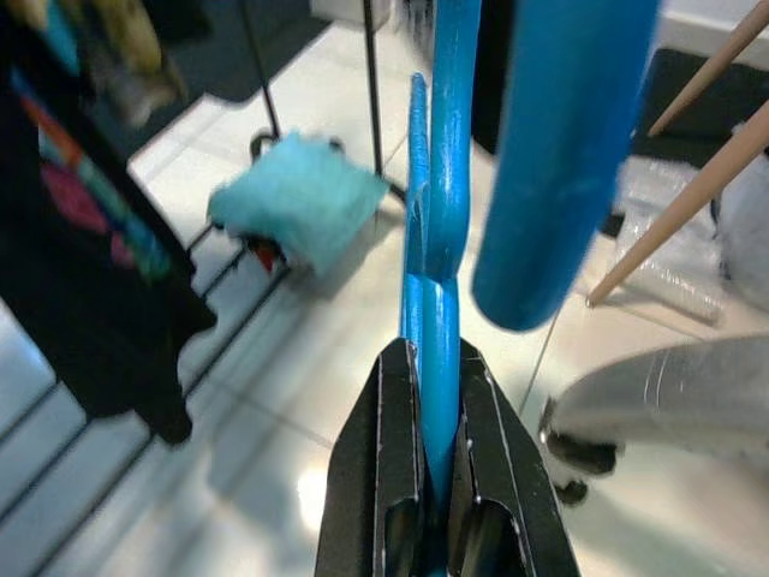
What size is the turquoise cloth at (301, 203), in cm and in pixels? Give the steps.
Physical size ≈ 25.1 cm
Opposite edges: (249, 169), (352, 238)
Size in pixels = sqrt((352 - 249)^2 + (238 - 169)^2) = 124 px
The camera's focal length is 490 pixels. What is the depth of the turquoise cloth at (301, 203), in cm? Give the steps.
Depth = focal length * physical size / size in pixels = 490 * 25.1 / 124 = 99.2 cm
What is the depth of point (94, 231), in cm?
50.6
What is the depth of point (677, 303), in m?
1.059
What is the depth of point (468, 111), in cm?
9.1
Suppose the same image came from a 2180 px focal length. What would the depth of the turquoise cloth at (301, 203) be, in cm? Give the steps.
Depth = focal length * physical size / size in pixels = 2180 * 25.1 / 124 = 441.3 cm
